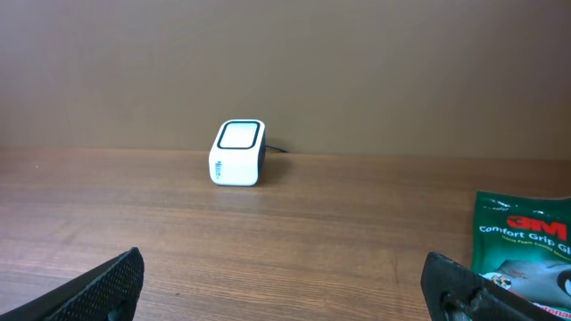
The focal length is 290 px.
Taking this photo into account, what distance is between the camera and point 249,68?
0.587m

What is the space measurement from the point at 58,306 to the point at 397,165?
575 mm

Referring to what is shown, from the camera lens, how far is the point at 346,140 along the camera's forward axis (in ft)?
2.024

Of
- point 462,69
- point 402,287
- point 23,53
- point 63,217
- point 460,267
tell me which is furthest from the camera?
point 23,53

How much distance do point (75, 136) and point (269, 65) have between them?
0.545 meters

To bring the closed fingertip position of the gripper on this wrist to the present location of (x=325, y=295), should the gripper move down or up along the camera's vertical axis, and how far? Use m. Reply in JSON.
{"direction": "down", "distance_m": 0.110}

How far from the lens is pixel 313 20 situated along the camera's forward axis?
20.87 inches

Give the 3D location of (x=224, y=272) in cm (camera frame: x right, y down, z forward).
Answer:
(-6.9, 13.3, 34.1)

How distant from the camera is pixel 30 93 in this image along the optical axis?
70.2cm

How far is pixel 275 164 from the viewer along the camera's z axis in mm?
598

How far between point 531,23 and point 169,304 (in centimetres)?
67.6

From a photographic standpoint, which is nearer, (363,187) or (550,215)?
(550,215)

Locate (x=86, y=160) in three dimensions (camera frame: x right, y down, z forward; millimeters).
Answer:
(-452, 3, 660)

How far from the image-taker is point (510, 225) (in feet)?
1.211

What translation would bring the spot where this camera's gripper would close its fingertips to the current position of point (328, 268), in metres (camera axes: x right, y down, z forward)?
(0.054, 0.093, 0.245)

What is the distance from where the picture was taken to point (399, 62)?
21.09 inches

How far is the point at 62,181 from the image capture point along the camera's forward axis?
0.573 meters

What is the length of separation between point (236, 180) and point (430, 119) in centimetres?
39.5

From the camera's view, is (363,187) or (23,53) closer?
(363,187)

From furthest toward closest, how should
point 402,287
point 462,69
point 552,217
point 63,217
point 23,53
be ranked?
point 23,53 → point 462,69 → point 63,217 → point 552,217 → point 402,287

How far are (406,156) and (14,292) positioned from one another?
25.42 inches

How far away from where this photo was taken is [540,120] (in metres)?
0.536

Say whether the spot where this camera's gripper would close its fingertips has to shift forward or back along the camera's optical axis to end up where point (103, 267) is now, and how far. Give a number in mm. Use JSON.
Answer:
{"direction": "back", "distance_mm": 17}

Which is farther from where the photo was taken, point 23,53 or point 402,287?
point 23,53

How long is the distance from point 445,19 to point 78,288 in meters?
0.603

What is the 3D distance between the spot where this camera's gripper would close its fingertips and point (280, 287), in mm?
248

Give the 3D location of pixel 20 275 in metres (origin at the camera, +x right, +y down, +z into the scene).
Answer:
(-0.318, 0.141, 0.349)
